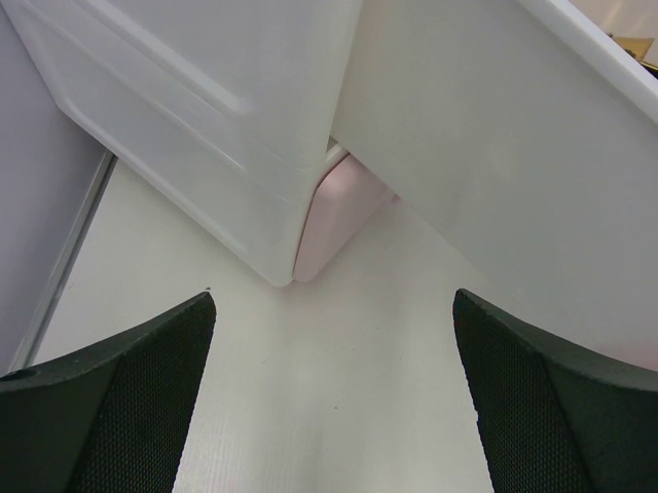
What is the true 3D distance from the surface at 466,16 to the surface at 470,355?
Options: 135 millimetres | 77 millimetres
135 millimetres
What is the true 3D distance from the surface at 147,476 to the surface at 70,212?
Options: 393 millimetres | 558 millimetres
558 millimetres
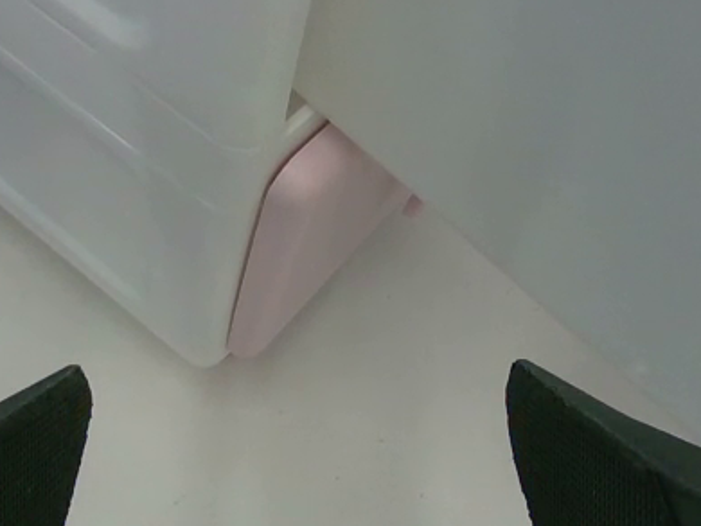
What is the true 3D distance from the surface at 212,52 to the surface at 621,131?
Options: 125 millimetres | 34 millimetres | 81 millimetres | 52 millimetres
125 millimetres
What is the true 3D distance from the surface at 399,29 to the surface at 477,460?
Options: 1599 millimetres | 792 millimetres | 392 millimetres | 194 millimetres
392 millimetres
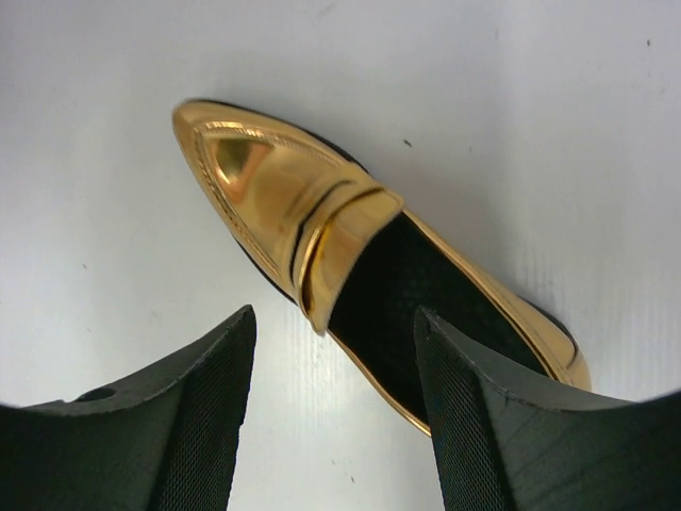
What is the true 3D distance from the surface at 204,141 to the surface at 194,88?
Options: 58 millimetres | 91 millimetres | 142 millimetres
91 millimetres
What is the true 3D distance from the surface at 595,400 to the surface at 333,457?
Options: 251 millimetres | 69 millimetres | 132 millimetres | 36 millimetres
251 millimetres
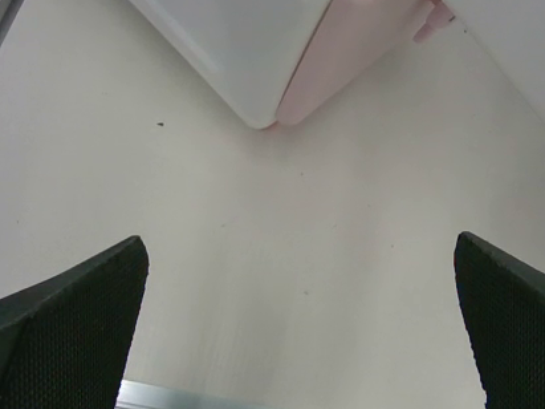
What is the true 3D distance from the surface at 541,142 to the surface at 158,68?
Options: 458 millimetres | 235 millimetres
458 millimetres
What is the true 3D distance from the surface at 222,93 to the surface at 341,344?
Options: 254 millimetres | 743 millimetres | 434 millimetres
254 millimetres
